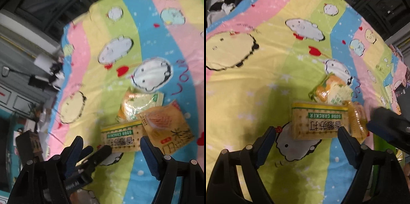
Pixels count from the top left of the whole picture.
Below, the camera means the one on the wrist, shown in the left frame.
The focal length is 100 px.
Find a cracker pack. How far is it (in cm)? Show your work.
Location: (122, 138)
Opposite edges: (120, 123), (126, 152)
Size in pixels = √((126 - 120)² + (152 - 123)²) = 30 px
True size ≈ 5.6 cm
Depth = focal length × true size / size in pixels = 100 × 5.6 / 30 = 18.7 cm
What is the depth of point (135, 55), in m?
0.271
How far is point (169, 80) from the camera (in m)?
0.186
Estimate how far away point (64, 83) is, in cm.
47.0
